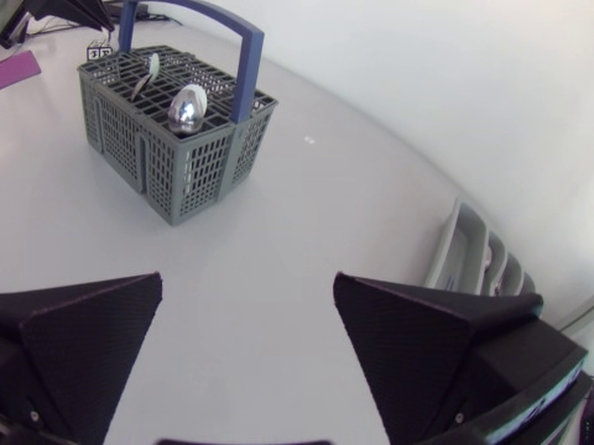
distant one of the tray at (470,254), the spot at (180,323): the tray at (470,254)
sensor-to-spot at (139,226) distance: 0.273 m
which nearer the basket at (145,136) or the spot at (338,90): the basket at (145,136)
